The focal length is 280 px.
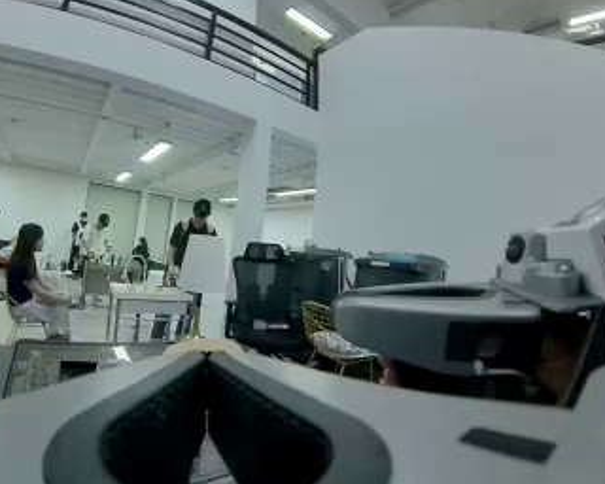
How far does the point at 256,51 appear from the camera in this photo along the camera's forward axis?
3082 mm

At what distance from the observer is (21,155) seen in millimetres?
3503

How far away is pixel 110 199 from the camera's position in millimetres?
4556

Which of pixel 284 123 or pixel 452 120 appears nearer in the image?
pixel 452 120

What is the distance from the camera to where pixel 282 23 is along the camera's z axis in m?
4.896

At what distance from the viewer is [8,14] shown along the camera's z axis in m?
0.986

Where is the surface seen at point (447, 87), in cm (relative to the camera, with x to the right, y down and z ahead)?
(144.8, -138.0, 255.2)

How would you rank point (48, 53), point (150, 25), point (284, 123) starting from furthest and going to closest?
point (284, 123)
point (150, 25)
point (48, 53)

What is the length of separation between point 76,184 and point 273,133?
4.543m

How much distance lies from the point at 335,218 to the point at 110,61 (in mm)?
2760

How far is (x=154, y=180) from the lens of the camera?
4768mm

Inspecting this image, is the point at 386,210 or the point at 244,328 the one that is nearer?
the point at 244,328

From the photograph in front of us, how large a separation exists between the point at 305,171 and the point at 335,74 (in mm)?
2159

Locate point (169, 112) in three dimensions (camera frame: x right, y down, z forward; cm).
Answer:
(-152.1, -158.3, 294.7)

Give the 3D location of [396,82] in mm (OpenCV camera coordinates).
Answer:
(1082, -1639, 2899)

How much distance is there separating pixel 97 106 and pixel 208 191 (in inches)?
122.61

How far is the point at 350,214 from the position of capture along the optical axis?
3.201 meters

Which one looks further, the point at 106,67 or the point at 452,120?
the point at 452,120

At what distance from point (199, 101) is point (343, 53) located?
2.145m

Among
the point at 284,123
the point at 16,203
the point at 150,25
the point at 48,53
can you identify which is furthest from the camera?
the point at 16,203

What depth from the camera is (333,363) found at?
2.166 meters

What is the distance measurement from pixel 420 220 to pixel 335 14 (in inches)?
144.02

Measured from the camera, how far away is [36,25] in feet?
3.878
